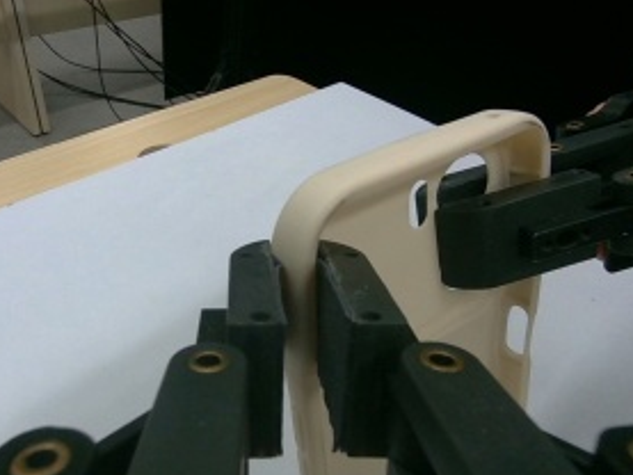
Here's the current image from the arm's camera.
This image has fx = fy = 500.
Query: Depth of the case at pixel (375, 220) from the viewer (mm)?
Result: 122
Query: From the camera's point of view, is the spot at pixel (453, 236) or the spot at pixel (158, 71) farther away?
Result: spot at pixel (158, 71)
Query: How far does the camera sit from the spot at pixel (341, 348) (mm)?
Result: 79
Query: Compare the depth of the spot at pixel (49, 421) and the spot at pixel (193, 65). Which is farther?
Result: spot at pixel (193, 65)
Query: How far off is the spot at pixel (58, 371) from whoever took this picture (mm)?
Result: 255
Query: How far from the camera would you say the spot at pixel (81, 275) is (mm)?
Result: 312
